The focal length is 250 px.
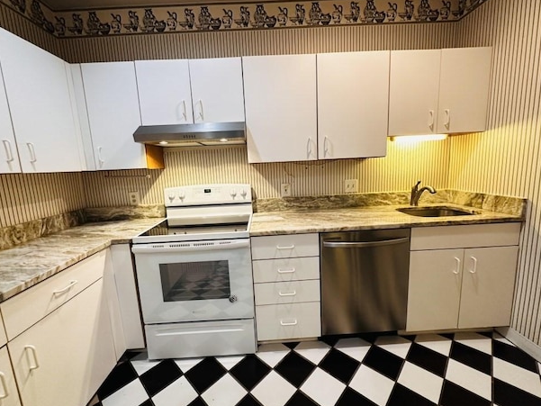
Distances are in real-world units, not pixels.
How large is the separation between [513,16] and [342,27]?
3.52 ft

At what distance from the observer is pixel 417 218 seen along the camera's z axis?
1.71 metres

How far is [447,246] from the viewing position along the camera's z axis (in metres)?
1.65

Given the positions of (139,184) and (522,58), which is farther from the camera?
(139,184)

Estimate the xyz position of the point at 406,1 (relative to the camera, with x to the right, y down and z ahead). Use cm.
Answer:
(108, -161, 196)

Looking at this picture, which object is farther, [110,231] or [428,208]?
[428,208]

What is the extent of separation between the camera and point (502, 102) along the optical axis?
5.51 feet

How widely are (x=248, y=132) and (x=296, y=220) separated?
721 millimetres

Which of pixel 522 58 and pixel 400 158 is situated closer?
pixel 522 58

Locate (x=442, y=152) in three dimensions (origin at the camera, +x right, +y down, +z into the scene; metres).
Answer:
(1.50, -0.44, 2.16)

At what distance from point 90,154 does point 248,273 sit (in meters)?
1.42

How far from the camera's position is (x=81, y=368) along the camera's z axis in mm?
1271

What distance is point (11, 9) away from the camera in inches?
61.6

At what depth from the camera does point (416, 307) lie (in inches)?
67.9

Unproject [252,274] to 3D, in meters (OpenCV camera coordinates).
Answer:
(-0.12, 0.47, 1.63)

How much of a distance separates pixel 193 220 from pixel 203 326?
0.80m

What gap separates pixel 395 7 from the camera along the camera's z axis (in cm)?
197

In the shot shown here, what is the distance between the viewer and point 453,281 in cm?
170

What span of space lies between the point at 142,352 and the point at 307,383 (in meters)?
1.17

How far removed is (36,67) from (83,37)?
776mm

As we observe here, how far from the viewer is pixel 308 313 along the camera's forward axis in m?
1.70
